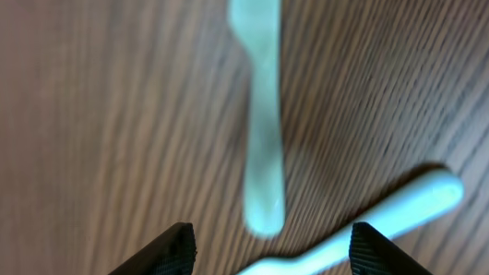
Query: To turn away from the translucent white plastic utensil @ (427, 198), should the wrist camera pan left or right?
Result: left
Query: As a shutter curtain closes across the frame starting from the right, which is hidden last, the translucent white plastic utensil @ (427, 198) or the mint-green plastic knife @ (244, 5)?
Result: the mint-green plastic knife
